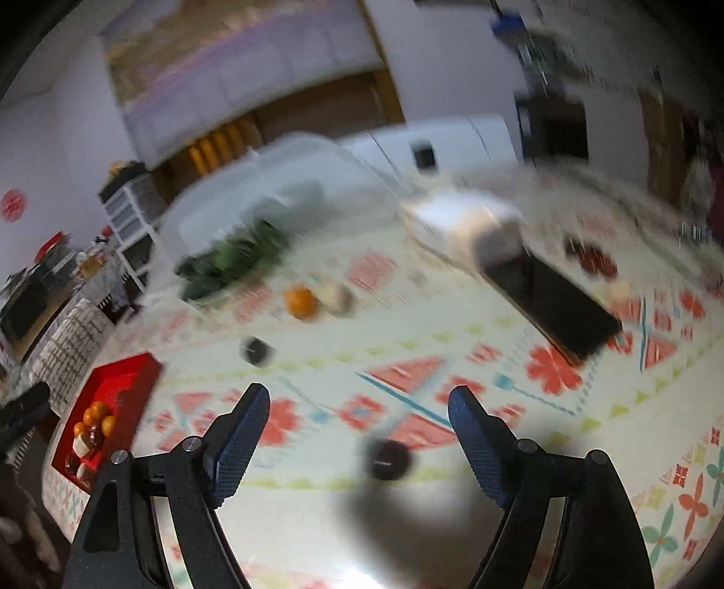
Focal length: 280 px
From this photo, how wide is the small orange @ (300, 299)?
a) 1.4 inches
b) 12.1 inches
c) 5.8 inches
d) 2.8 inches
Answer: a
I'm wondering how far the phone @ (569, 317) is from the small orange @ (300, 299).
a) 19.1 inches
b) 10.9 inches
Answer: b
Please identify which of the dark round fruit @ (390, 456) and the small orange @ (300, 299) is nearest the camera.
a) the small orange
b) the dark round fruit
Answer: b
